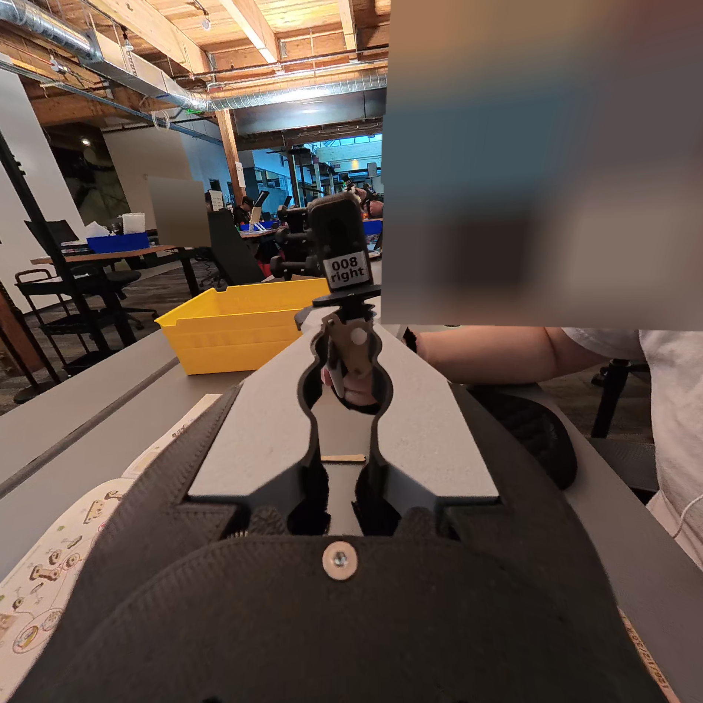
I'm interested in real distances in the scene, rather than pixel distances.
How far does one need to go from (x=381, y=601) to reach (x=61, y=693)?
0.043 meters

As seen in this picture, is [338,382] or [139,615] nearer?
[139,615]

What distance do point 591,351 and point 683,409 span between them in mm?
130

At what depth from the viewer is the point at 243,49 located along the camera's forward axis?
15.018ft

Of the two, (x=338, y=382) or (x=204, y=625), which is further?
(x=338, y=382)

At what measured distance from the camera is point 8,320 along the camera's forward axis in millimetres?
2010

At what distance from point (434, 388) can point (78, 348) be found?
3.645 meters

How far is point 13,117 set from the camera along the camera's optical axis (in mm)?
3782

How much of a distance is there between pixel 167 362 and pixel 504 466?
2.019 ft

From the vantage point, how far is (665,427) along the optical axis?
0.249 meters

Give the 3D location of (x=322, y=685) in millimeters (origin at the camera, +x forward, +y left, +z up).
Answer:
(38, 4, -43)

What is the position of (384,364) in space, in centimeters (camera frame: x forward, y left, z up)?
(10.4, -1.1, -0.5)

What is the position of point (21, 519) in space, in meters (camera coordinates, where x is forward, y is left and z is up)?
(0.266, 0.297, -0.152)

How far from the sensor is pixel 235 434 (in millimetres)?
78

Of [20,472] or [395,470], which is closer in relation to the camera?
[395,470]

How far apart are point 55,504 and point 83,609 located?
34.5 centimetres

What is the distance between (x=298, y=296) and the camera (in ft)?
2.095

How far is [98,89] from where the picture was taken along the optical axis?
447.2 cm

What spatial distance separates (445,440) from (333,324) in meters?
0.086

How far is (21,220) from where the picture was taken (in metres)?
3.834

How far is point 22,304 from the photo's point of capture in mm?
3652

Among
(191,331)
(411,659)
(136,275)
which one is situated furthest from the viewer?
(136,275)

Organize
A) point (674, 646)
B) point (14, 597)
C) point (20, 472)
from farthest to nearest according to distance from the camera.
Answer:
point (20, 472) → point (14, 597) → point (674, 646)
